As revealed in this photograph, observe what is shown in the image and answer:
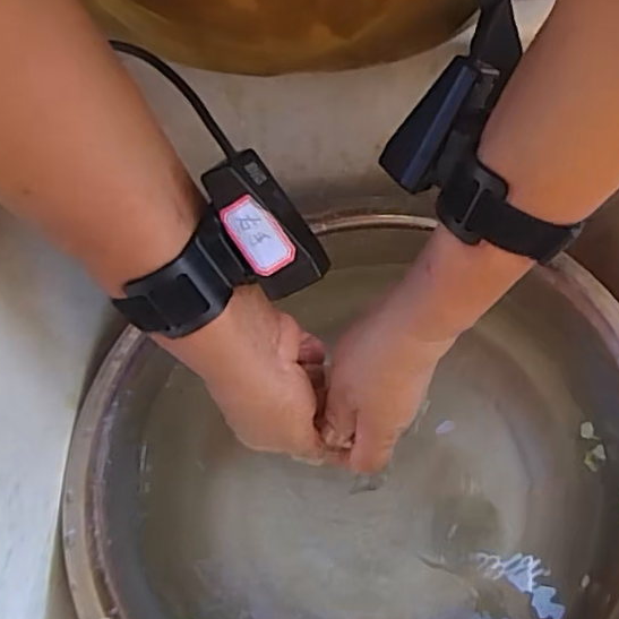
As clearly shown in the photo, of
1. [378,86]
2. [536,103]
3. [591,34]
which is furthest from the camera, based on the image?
[378,86]

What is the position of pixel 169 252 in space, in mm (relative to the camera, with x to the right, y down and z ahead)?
(-62, -26, 322)

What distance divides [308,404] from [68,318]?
160 mm

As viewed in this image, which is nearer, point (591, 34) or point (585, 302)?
point (591, 34)

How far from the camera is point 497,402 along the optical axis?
450 mm

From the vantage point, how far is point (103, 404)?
0.430 meters

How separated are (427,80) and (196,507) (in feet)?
1.000

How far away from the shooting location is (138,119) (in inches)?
12.24

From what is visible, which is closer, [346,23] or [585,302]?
[346,23]

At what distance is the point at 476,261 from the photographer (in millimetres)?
305

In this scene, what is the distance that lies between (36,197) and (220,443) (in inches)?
8.61

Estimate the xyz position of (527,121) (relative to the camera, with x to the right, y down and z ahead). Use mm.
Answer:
(91, -78, 271)

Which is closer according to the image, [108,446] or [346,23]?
[346,23]

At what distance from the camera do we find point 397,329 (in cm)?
34.6

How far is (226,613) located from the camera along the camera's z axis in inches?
16.00

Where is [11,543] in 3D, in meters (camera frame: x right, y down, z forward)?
(-0.145, 0.116, 0.358)

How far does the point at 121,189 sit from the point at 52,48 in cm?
5.8

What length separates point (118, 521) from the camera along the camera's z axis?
40.8cm

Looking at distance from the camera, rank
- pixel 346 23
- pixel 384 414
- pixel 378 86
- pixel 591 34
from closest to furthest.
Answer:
pixel 591 34 → pixel 346 23 → pixel 384 414 → pixel 378 86

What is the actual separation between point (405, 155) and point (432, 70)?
9.7cm

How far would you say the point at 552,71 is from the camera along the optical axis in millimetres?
261

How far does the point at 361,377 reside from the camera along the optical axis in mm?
366

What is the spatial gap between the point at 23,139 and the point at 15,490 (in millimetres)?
184
